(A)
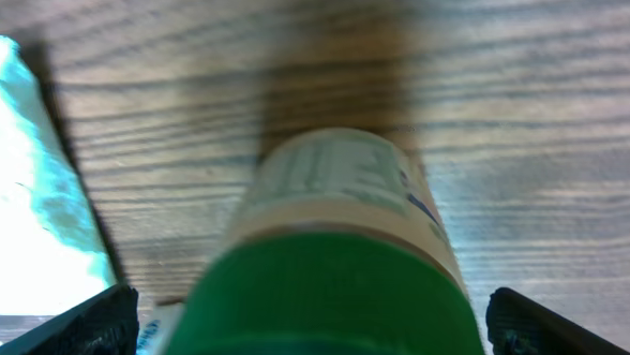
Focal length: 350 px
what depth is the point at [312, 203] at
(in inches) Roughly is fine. approx. 3 inches
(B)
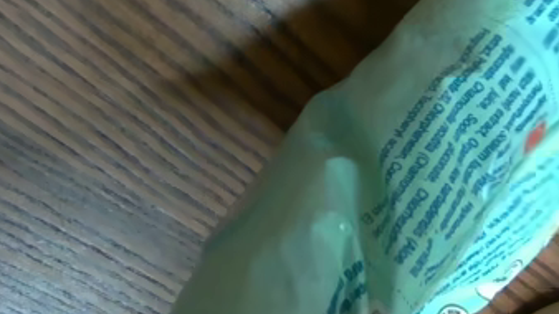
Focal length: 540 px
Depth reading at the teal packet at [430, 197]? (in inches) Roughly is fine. approx. 3 inches
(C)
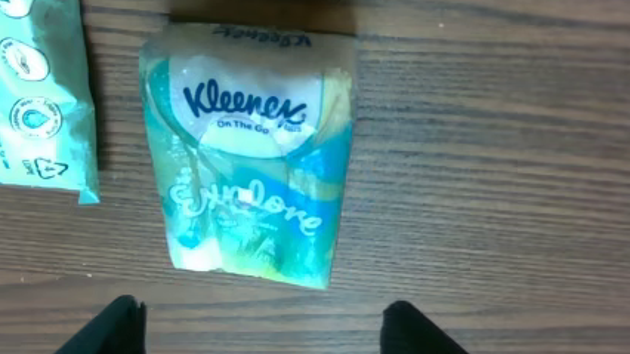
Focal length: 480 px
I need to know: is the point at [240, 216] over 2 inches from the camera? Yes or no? yes
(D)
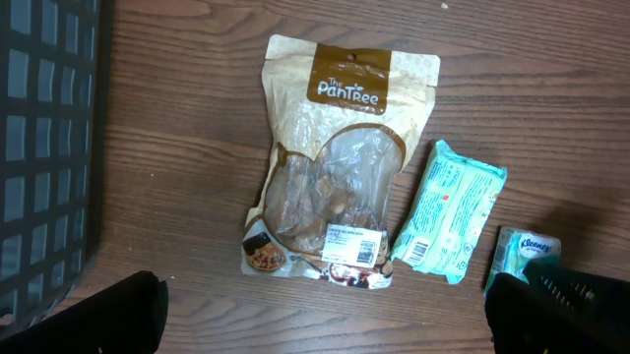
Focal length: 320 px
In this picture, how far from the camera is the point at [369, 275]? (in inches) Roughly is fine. approx. 12 inches
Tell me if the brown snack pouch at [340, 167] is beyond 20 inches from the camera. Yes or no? no
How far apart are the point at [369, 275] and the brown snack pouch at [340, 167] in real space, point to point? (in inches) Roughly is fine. approx. 4 inches
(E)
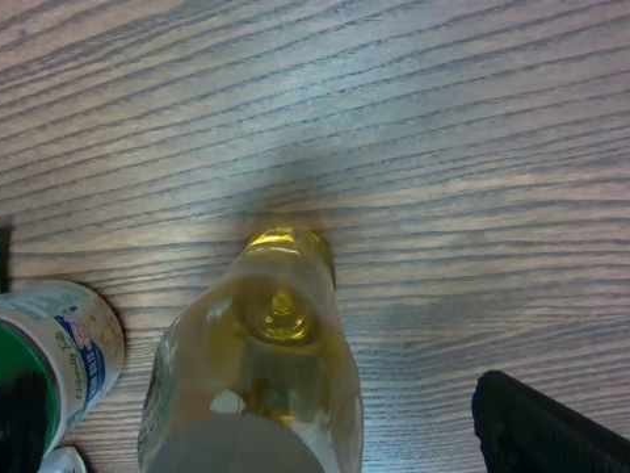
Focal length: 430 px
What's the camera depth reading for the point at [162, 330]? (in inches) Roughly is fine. approx. 8 inches
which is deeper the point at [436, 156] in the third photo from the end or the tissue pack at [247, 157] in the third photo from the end the point at [436, 156] in the third photo from the end
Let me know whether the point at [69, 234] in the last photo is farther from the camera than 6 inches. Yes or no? yes
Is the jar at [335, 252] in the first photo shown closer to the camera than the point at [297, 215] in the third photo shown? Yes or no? yes
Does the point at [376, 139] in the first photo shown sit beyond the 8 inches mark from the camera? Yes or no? no
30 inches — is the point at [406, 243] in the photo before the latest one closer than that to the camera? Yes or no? yes
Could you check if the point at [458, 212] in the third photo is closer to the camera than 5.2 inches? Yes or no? no
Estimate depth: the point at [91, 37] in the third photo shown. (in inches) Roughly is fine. approx. 5 inches
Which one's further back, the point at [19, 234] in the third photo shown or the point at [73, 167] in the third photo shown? the point at [19, 234] in the third photo shown
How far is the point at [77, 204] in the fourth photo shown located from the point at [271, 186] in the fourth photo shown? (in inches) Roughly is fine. approx. 6 inches
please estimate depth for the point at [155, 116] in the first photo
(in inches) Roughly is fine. approx. 5 inches
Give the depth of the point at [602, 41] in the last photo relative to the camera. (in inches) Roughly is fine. approx. 8 inches
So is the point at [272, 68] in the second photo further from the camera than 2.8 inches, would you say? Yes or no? yes
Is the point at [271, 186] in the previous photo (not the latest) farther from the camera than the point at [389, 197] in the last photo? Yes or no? yes
